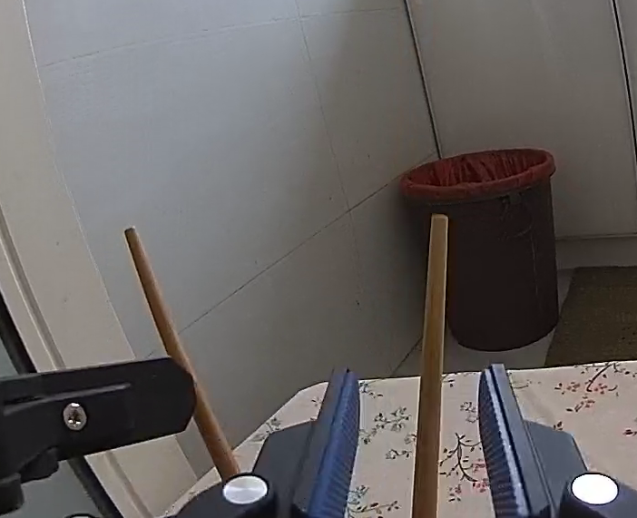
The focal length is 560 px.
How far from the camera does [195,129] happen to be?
607mm

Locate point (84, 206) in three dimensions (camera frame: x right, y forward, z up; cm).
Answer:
(-22.0, 49.1, 4.7)

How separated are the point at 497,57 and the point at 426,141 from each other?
218 millimetres

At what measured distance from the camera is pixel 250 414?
666 mm

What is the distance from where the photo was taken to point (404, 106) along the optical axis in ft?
3.276

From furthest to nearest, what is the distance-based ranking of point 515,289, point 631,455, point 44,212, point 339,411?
point 515,289, point 44,212, point 631,455, point 339,411

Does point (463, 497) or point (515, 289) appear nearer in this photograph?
point (463, 497)

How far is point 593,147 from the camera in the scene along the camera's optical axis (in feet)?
3.037

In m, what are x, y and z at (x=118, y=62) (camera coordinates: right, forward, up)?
(-0.208, 0.517, 0.194)

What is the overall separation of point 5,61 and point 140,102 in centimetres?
23.4

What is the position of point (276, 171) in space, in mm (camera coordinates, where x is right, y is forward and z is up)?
(-56, 718, 111)

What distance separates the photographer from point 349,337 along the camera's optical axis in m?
0.841

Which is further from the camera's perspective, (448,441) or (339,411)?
(448,441)

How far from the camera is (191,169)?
1.979 ft

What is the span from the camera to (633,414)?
30.8 cm

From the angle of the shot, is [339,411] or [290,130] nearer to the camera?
[339,411]

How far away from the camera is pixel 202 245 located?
616 mm

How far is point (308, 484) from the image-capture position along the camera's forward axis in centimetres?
8.1

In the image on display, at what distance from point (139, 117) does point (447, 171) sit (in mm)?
627

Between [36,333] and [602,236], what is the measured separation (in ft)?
3.253

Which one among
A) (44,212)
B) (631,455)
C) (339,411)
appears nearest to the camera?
(339,411)

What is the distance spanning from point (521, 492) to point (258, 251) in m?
0.625

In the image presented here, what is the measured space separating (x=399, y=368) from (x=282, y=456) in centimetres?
89.0
